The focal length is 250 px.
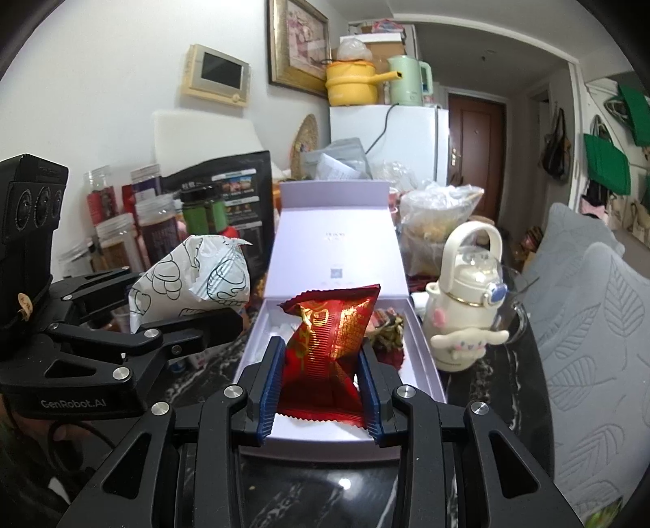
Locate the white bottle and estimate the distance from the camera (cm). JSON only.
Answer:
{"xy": [467, 305], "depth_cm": 24.3}

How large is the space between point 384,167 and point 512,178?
3152 millimetres

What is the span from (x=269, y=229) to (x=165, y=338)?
405mm

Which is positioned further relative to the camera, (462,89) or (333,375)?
(462,89)

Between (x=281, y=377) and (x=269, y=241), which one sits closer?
(x=281, y=377)

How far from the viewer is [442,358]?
0.276m

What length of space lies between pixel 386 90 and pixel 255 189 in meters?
0.967

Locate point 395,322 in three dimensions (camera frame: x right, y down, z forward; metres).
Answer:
(0.084, 0.050, 0.269)

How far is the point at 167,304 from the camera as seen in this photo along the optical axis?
105mm

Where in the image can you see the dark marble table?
[525,410]

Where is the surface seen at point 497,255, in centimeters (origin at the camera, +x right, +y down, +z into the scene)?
(22.0, -2.7, 25.2)

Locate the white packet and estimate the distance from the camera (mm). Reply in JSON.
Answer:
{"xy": [190, 280], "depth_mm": 107}

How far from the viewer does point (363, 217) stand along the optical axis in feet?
1.550

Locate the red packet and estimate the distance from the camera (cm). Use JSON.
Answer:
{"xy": [330, 340], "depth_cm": 9.9}

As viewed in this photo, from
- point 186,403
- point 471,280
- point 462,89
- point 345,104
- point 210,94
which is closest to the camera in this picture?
point 471,280

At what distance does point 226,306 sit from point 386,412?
3.42 inches

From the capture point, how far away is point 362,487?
180 millimetres

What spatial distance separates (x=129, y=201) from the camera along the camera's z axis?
0.371m

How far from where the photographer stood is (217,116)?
0.526m

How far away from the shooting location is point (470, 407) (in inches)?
2.48

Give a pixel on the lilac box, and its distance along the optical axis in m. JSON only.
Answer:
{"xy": [422, 357], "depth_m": 0.285}

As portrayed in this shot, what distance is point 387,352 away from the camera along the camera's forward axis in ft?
0.930
